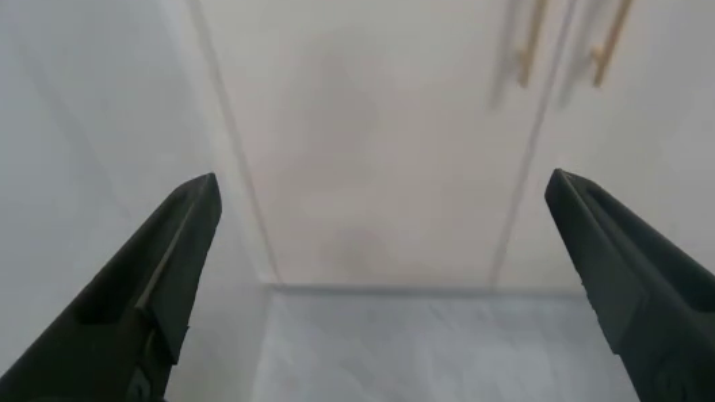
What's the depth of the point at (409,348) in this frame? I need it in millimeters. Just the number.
887
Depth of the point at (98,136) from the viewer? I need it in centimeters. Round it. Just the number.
43
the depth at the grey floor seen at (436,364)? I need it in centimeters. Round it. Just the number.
86
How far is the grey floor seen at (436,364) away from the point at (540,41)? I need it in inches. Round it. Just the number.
25
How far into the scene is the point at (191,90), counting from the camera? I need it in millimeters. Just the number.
528
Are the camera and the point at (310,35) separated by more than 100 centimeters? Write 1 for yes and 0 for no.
0
